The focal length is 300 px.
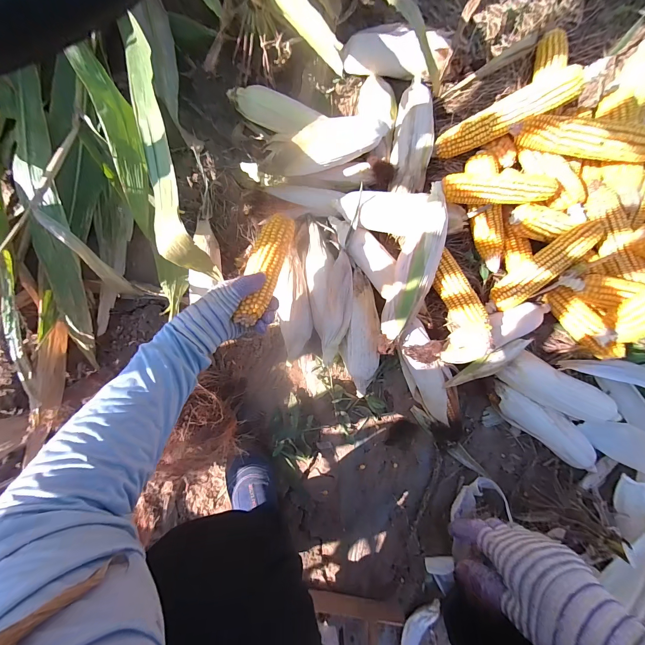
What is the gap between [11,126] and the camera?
0.46m

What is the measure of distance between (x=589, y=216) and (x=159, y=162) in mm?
625

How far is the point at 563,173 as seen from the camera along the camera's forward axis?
1.533 ft

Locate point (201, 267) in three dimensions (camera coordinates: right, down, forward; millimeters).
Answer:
(-162, -74, 409)

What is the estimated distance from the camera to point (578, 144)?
441 mm

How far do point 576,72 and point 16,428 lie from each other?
0.98m

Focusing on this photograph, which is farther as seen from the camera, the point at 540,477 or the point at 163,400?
the point at 540,477

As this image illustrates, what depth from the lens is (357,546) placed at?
1.858 ft

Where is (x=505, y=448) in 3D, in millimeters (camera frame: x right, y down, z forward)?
(329, 226, 549)

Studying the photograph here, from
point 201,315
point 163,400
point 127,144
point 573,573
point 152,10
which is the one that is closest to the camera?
point 573,573

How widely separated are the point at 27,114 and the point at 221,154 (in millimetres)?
277

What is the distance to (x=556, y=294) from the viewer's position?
506 mm

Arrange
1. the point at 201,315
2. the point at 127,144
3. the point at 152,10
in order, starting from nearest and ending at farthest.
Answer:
the point at 201,315, the point at 127,144, the point at 152,10

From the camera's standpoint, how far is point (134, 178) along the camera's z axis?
18.28 inches

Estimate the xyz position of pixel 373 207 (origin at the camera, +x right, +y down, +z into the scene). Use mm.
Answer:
(88, -196, 521)

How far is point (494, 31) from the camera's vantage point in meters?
0.55

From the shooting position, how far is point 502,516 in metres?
0.53

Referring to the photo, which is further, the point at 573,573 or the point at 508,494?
the point at 508,494

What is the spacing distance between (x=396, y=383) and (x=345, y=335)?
131mm

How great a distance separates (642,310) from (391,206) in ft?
1.21

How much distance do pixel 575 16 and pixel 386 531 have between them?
3.231 ft

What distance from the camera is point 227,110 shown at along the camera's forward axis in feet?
1.91
